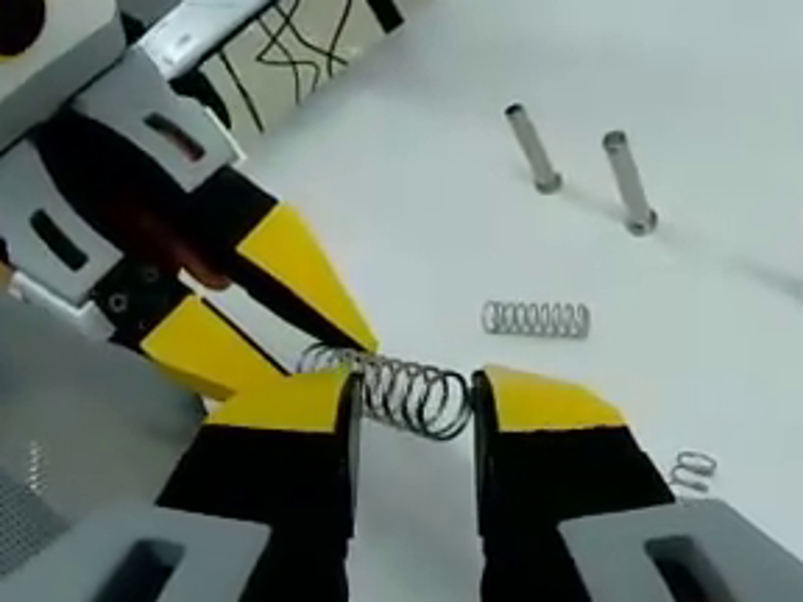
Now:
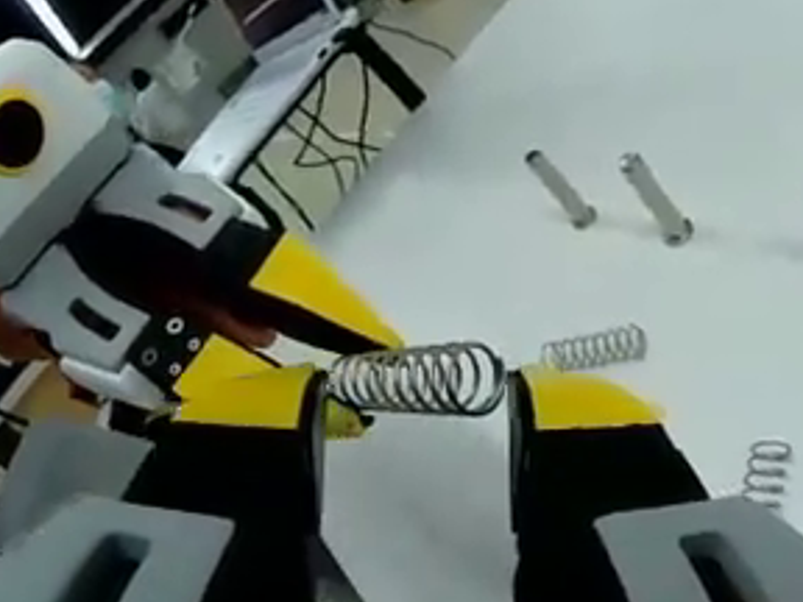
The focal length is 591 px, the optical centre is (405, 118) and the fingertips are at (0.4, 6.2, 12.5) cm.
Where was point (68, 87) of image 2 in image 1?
out of view
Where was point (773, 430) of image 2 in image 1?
[705, 444]
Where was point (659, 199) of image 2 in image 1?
[632, 184]
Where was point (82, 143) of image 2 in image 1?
[78, 39]
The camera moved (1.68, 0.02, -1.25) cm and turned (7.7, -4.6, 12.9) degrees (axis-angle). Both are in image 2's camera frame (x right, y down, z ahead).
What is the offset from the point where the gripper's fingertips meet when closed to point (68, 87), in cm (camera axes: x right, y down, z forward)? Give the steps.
Same point in image 1: out of view, so can't triangulate
Depth by eye ≈ 17.7 cm
Right of the camera ≈ -11.4 cm
Down from the camera ≈ -1.1 cm
From the fingertips = (right, down, depth) - fingertips = (-11.4, -1.1, 17.7) - (0.4, 6.2, 12.5) = (-11.8, -7.3, 5.2) cm
Would the fingertips close on that exact spot? no
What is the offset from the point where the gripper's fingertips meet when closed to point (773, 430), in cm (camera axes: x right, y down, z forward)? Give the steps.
Same point in image 1: (705, 444)
Lens distortion: too large to triangulate
Depth by eye ≈ 16.3 cm
Right of the camera ≈ 13.5 cm
Down from the camera ≈ 11.4 cm
From the fingertips = (right, down, depth) - fingertips = (13.5, 11.4, 16.3) - (0.4, 6.2, 12.5) = (13.1, 5.2, 3.8) cm
Would the fingertips close on that exact spot? no
